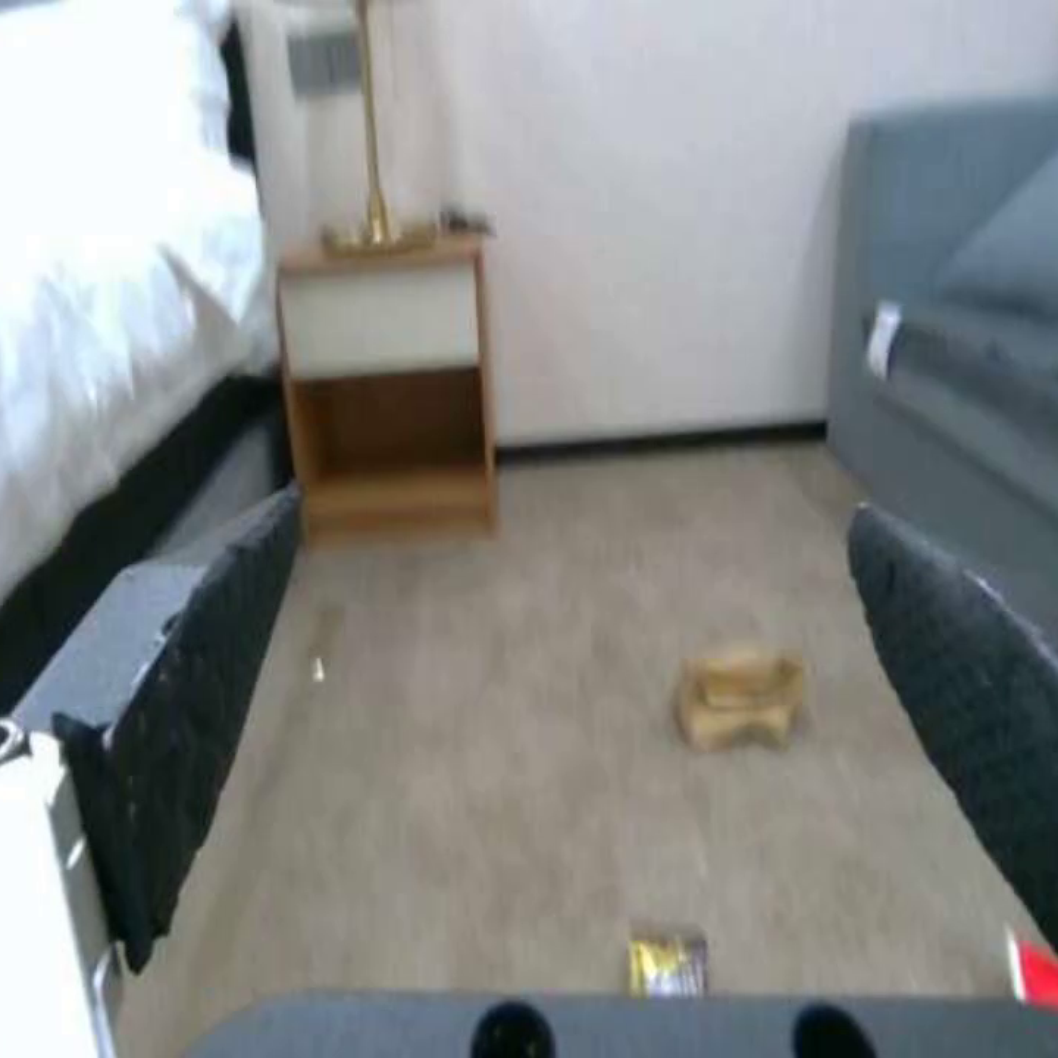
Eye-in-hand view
Estimate how far the tan paper bag lies from the gold-brown wrapper in the physical scene.
~338 mm
Measure the tan paper bag for me, longest side.
~174 mm
